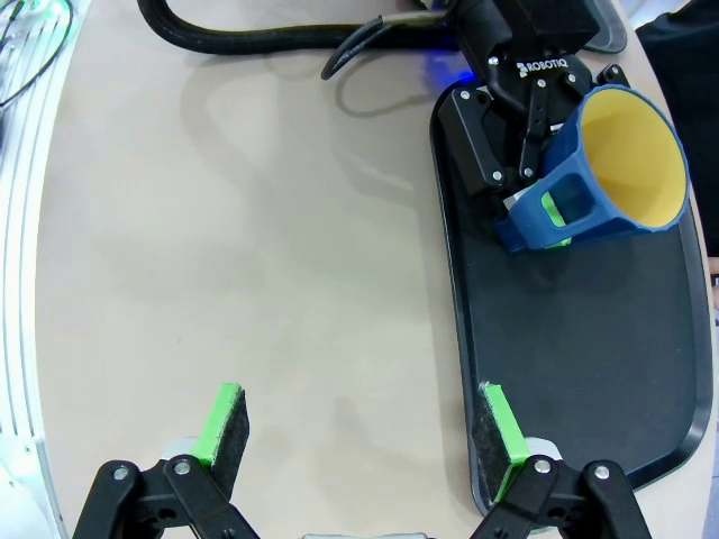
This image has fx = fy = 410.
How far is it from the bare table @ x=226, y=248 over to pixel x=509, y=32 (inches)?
8.4
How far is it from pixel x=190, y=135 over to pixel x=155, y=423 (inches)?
7.9
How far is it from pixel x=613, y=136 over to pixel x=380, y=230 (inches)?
6.3
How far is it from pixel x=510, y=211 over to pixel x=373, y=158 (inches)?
4.1
